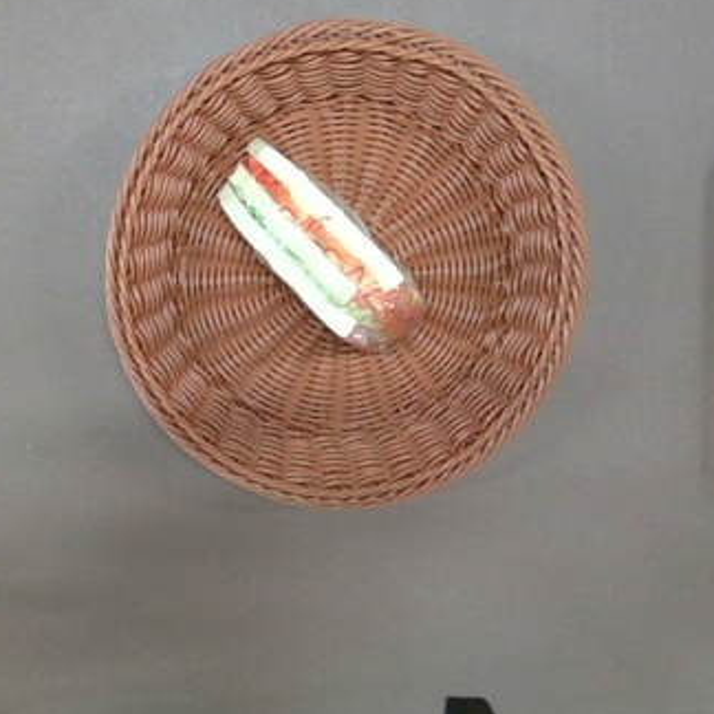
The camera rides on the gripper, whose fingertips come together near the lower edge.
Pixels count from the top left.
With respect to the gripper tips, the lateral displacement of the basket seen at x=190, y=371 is 3.3 cm left.
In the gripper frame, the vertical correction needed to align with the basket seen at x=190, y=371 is 2.7 cm up.
